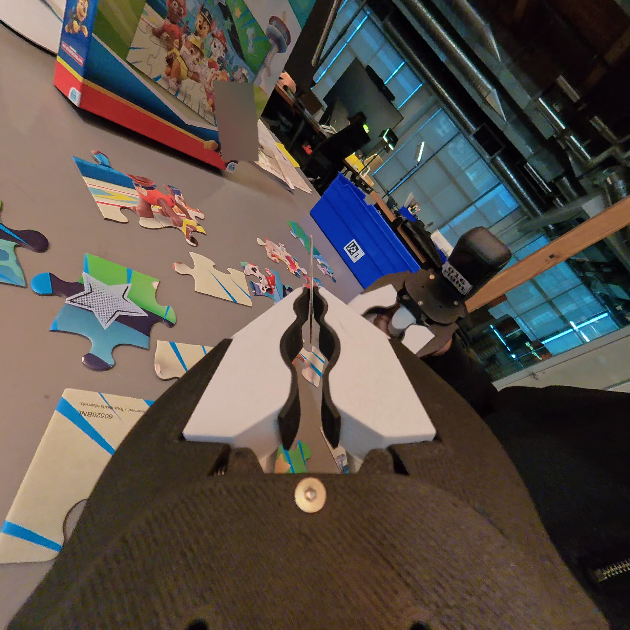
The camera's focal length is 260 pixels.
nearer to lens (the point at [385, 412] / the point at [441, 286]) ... The point at [385, 412]
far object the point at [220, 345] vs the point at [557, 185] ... The point at [557, 185]
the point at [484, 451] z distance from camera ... 6.2 cm
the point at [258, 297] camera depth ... 26.8 cm
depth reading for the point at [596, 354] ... 291.5 cm
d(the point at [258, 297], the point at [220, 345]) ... 17.9 cm
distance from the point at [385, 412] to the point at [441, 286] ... 27.8 cm
